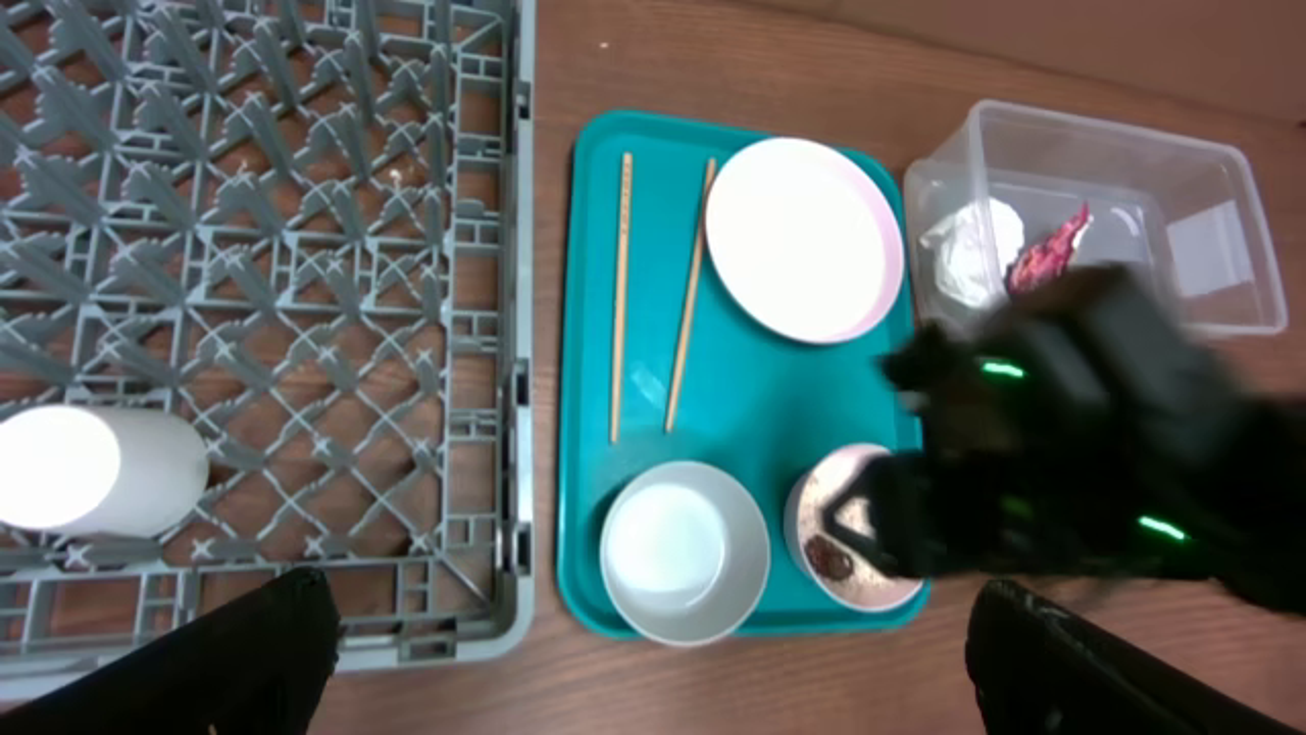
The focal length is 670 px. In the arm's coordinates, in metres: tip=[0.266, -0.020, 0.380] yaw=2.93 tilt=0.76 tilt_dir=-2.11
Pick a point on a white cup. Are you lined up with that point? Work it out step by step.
White cup: pixel (103, 466)
Where the gripper would land if lowered straight down: (489, 553)
Error right in the picture ~ -0.188 m
Error up in the picture ~ 0.040 m
Picture right, in the arm's axes = (cos(yaw), sin(yaw)) = (cos(2.93), sin(2.93)) = (-0.978, 0.210)
Picture up, in the arm's axes = (-sin(yaw), cos(yaw)) = (-0.210, -0.978)
Move = error right * picture right + error up * picture up = -0.188 * (-0.978, 0.210) + 0.040 * (-0.210, -0.978) = (0.175, -0.079) m
New position = tip + move = (0.266, -0.020) + (0.175, -0.079) = (0.441, -0.099) m
Distance to move = sqrt(0.175**2 + (-0.079)**2) = 0.192 m
Lined up (within 0.02 m)? 0.192 >= 0.02, so no
